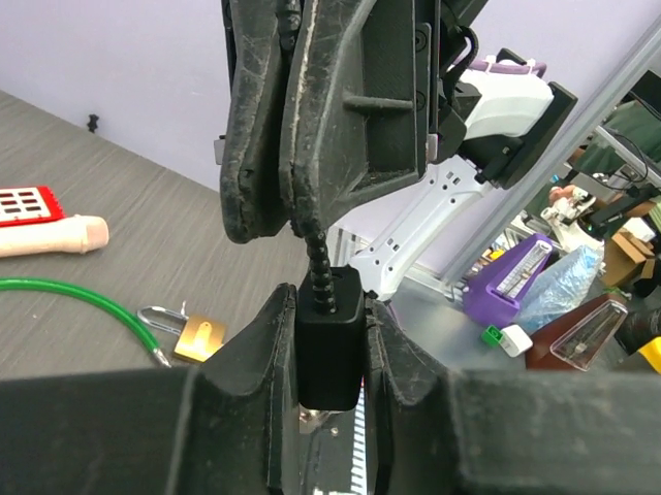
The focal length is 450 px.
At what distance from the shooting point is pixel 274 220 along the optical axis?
0.088m

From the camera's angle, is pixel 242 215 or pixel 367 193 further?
pixel 367 193

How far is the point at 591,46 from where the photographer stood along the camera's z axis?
2.178ft

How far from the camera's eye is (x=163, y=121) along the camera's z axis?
80.8cm

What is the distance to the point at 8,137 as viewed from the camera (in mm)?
688

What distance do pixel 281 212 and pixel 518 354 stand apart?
2.847ft

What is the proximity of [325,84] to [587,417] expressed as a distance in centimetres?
7.3

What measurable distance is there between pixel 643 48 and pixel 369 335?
2.548 feet

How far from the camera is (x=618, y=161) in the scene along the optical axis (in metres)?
0.884

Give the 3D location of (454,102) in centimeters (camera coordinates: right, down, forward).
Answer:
(7.8, -9.1, 27.8)

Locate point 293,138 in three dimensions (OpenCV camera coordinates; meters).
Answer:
(-0.006, -0.019, 0.078)

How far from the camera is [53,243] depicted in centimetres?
55.4

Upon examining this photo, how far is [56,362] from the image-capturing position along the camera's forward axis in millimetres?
482

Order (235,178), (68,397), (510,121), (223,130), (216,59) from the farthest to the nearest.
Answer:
(223,130) > (216,59) > (510,121) > (235,178) > (68,397)

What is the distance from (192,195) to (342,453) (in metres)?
0.490

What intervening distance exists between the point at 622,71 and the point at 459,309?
499 mm

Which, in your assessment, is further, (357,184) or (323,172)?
(357,184)

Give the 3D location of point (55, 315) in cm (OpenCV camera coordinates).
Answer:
(-31.6, 7.8, 52.0)

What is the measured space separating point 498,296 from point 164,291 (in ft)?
1.999

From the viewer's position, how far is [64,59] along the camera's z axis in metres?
0.762

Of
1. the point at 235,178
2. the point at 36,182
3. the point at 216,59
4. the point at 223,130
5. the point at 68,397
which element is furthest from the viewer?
the point at 223,130

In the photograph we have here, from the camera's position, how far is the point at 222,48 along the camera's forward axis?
0.726 m

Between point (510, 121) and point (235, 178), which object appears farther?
point (510, 121)
